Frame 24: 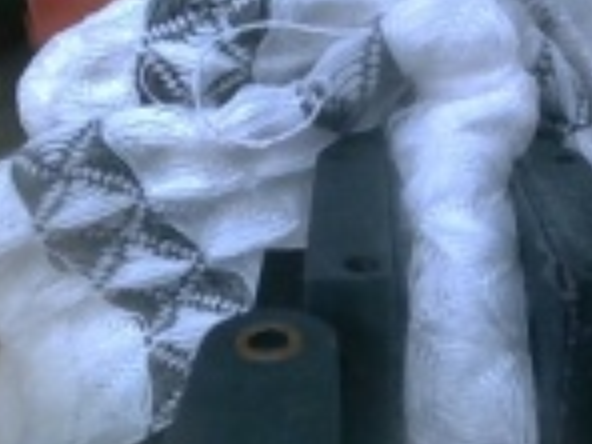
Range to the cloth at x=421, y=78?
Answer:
Maybe 9.3 centimetres.
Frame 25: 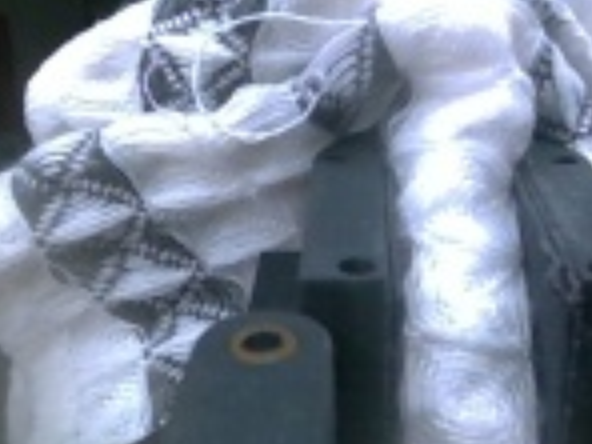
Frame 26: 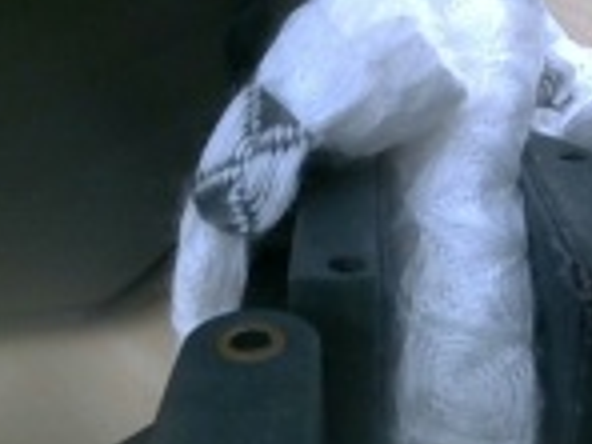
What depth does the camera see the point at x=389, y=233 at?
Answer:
8.8 centimetres from the camera.
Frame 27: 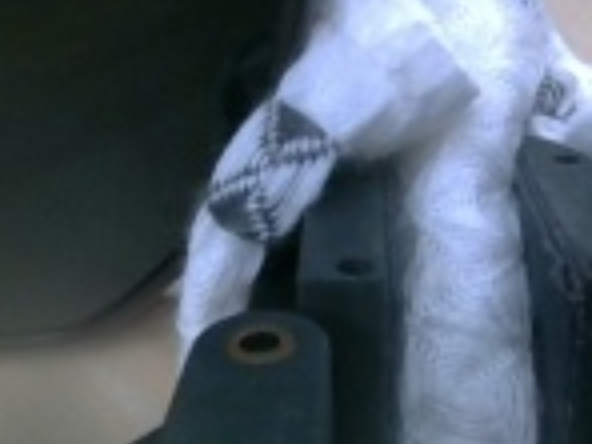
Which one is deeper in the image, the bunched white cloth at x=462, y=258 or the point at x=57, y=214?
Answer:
Looks like the point at x=57, y=214.
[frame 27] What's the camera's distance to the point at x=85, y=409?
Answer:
About 12.6 centimetres from the camera.
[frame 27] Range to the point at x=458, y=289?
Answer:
8.3 centimetres.
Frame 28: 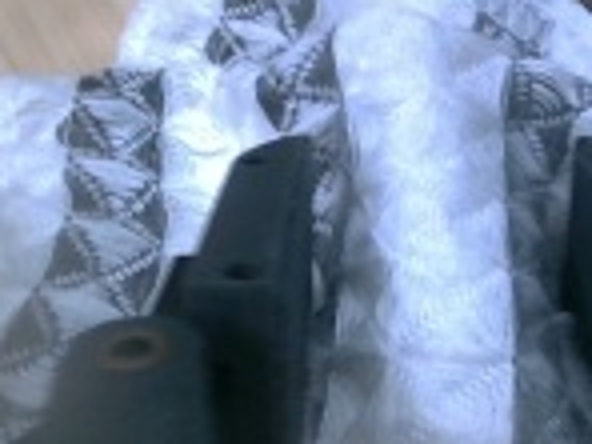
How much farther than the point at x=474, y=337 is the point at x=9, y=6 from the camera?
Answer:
9.1 centimetres farther.
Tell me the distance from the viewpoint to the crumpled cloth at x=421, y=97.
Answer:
Roughly 9.6 centimetres from the viewpoint.
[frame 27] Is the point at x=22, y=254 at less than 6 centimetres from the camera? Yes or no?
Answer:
no
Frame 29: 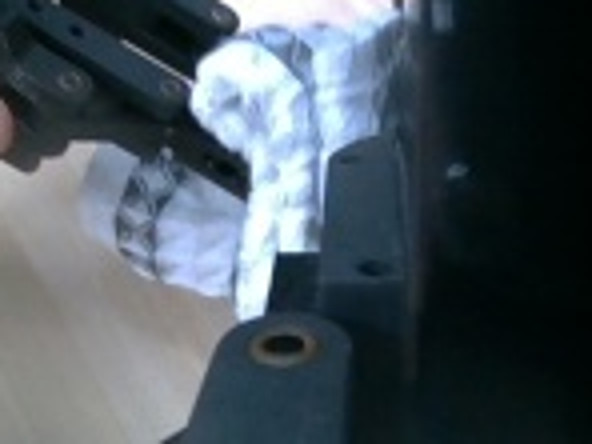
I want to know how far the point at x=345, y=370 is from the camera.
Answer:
7.4 centimetres from the camera.
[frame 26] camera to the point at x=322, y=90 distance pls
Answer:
I'd say 8.9 centimetres.
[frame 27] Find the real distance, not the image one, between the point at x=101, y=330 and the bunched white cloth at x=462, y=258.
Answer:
Approximately 6.6 centimetres.
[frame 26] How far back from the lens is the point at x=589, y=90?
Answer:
Close to 9.9 centimetres.
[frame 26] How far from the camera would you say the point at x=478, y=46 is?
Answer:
Close to 9.4 centimetres.
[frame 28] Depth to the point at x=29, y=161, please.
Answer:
10.7 centimetres or so.
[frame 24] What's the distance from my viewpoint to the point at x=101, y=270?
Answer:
10.0 centimetres from the camera.
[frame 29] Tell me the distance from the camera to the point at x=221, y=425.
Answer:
6.8 centimetres.
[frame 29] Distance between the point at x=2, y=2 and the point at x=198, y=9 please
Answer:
Around 5.0 centimetres, point to point.
